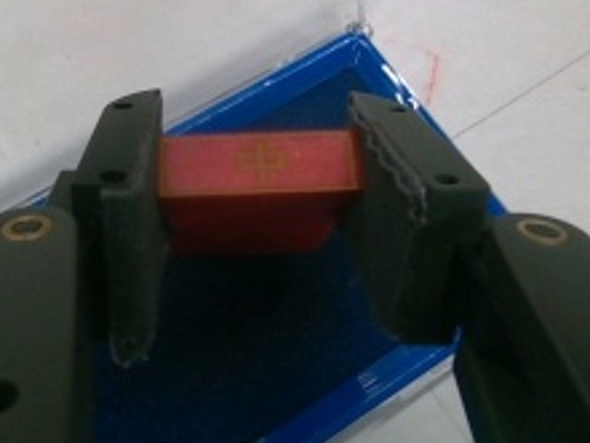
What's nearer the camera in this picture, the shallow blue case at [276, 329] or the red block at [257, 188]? The red block
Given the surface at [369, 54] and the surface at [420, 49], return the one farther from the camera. The surface at [420, 49]
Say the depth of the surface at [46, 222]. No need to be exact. Approximately 75 millimetres
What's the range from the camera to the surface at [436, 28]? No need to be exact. Approximately 186 millimetres
